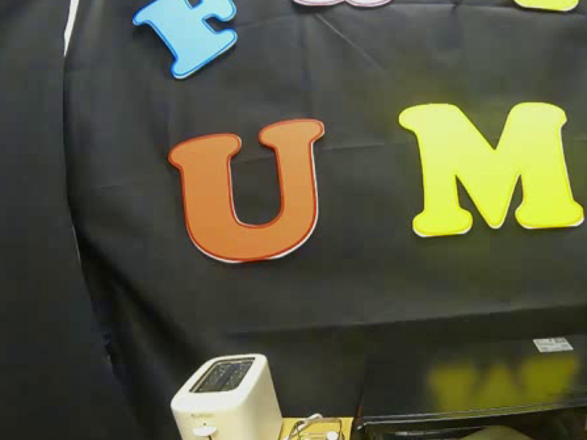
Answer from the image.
At which pixel can you see a white toaster, and how far away, in centimetres? Answer: (226,418), 50.3 centimetres
So how far away from us is the surface at (499,16) in this picture in centimetres? Answer in a sentence. Answer: I'd estimate 74.9 centimetres.
